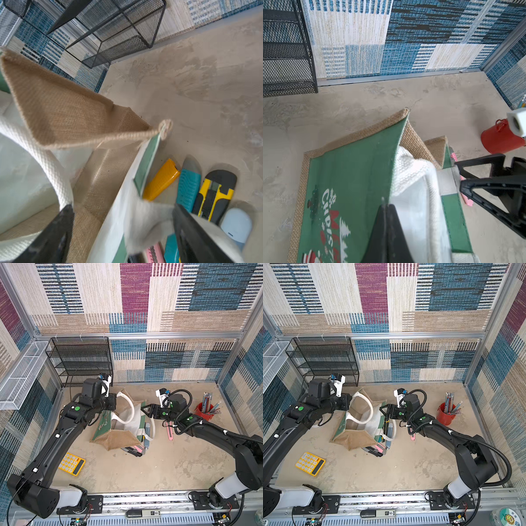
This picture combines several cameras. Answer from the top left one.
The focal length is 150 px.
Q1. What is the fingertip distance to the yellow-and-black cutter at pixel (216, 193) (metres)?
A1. It measures 0.186 metres.

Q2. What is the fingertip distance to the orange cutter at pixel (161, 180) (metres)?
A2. It measures 0.215 metres.

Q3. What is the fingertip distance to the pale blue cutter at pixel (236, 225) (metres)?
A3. It measures 0.185 metres.

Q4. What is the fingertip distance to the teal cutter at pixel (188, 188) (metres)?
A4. It measures 0.193 metres.

